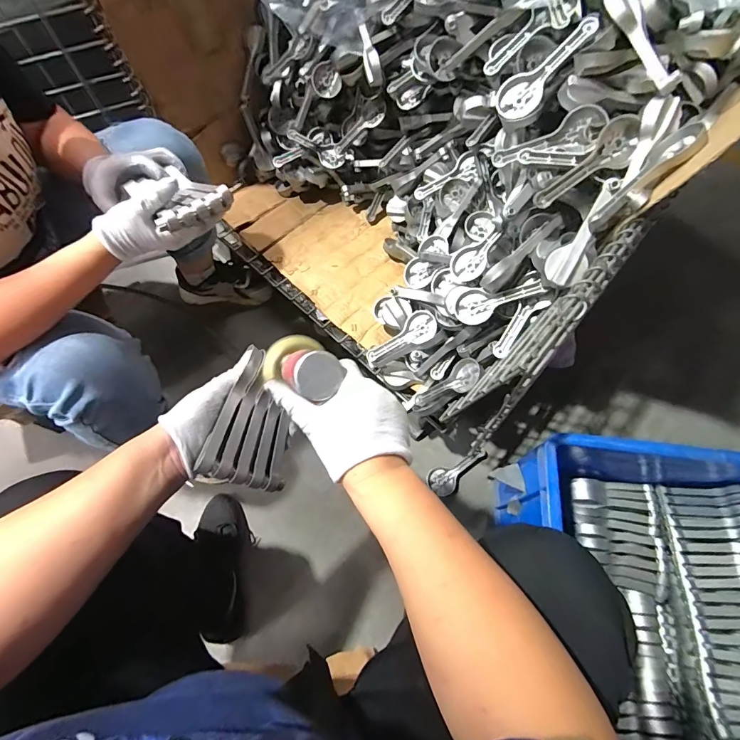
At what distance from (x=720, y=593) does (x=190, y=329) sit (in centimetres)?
103.5

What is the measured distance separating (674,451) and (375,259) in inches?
24.66

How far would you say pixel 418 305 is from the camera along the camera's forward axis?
0.71 m

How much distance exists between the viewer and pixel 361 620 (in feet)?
2.31

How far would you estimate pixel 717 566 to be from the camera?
0.57 m

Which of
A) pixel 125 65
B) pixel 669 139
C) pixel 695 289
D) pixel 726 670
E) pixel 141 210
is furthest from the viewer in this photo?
pixel 695 289

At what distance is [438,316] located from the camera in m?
0.67

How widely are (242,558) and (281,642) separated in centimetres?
15.4

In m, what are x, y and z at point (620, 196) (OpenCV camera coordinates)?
(0.297, -0.206, 0.472)

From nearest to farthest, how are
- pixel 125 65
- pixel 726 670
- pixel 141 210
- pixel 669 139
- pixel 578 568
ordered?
pixel 578 568, pixel 141 210, pixel 669 139, pixel 726 670, pixel 125 65

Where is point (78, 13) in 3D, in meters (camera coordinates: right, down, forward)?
(-0.450, -0.550, 0.616)

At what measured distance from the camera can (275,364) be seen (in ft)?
1.31

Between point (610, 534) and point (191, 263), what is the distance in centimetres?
91.4

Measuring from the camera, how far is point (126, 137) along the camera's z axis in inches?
23.90

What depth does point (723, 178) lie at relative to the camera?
1.16 m

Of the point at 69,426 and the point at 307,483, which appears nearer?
the point at 69,426

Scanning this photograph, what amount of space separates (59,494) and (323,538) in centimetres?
50.6

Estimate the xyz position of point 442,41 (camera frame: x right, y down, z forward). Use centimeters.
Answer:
(11.0, -49.7, 60.4)

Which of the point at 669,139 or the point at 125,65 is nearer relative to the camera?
the point at 669,139

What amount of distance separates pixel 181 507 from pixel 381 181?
2.602ft

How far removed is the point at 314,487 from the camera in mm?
792

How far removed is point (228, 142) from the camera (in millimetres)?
868

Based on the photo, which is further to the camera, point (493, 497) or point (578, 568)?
point (493, 497)
